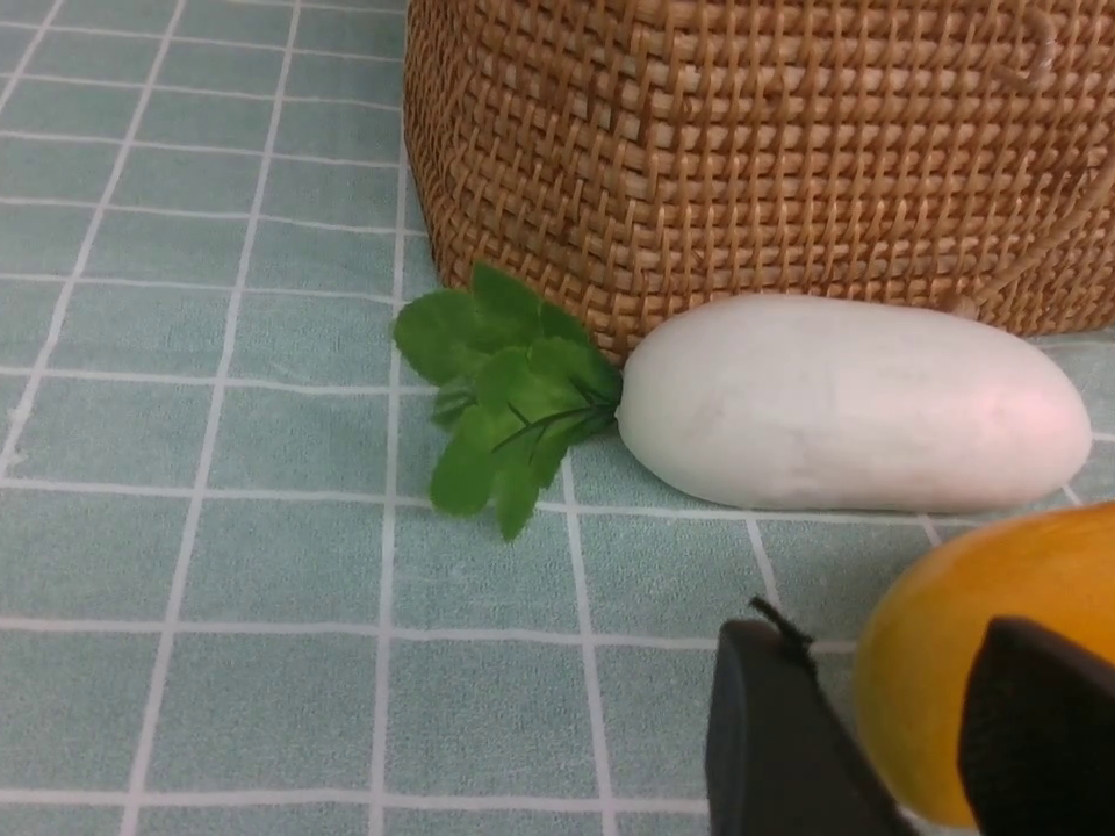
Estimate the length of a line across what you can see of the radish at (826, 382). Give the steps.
True size: about 16.0 cm
Opposite edges: (436, 404), (1059, 369)
Size in the image = sqrt((1059 - 436)^2 + (404 - 369)^2) = 624 px
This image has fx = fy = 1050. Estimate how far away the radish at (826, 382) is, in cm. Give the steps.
Distance = focal length * true size / size in the image = 1050 * 16.0 / 624 = 26.9 cm
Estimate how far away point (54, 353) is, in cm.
28.8
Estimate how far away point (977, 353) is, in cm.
26.0
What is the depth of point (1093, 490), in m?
0.30
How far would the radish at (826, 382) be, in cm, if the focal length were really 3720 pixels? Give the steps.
Distance = focal length * true size / size in the image = 3720 * 16.0 / 624 = 95.4 cm
